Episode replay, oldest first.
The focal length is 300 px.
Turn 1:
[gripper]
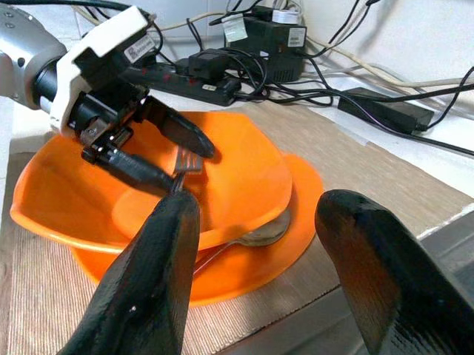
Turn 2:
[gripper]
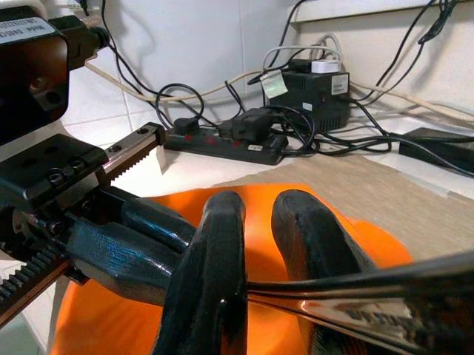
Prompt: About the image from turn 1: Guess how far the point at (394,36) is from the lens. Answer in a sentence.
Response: Relative to the camera, the point at (394,36) sits at a depth of 0.482 m.

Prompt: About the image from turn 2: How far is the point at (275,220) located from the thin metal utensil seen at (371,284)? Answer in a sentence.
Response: The actual distance between the point at (275,220) and the thin metal utensil seen at (371,284) is close to 0.042 m.

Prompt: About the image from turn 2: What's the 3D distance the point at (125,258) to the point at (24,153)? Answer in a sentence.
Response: The real-world distance between the point at (125,258) and the point at (24,153) is approximately 0.066 m.

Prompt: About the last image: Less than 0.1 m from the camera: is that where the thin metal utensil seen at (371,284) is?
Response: yep

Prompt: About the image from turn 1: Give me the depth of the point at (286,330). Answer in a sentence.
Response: From where the picture was taken, the point at (286,330) is about 0.186 m away.

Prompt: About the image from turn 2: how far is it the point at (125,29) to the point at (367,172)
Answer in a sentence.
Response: The straight-line distance between the point at (125,29) and the point at (367,172) is 0.527 m.

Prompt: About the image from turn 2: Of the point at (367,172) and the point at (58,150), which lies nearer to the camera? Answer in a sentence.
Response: In the depth comparison of the point at (367,172) and the point at (58,150), the closer one is the point at (58,150).

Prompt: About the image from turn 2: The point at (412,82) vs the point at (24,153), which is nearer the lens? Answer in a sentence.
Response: Weighing the point at (412,82) against the point at (24,153) for camera distance, the nearer is the point at (24,153).

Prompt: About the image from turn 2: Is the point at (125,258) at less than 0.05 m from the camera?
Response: nope

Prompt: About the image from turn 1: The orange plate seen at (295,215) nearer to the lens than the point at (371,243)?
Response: nope

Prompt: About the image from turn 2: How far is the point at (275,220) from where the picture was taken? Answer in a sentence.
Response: In camera coordinates, the point at (275,220) has a depth of 0.100 m.

